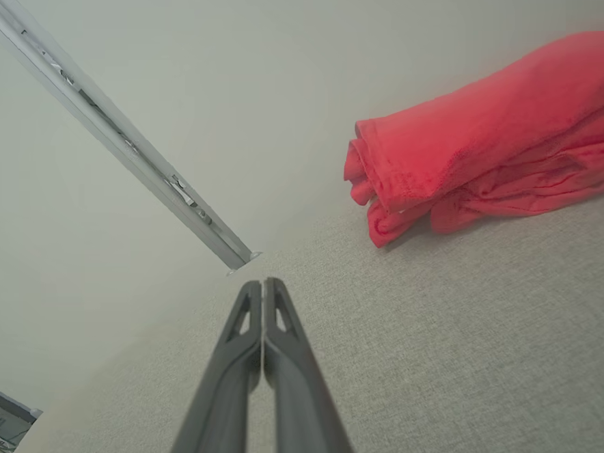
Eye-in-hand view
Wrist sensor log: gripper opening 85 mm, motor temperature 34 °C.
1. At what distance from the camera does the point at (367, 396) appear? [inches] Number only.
7.9
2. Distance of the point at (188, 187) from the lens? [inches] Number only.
29.0
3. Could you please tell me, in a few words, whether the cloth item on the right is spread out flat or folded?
Folded up
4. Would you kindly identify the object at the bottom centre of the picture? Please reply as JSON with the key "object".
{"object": "robot gripper"}
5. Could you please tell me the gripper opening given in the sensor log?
The gripper opening is 85 mm.
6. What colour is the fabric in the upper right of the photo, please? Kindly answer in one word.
Red
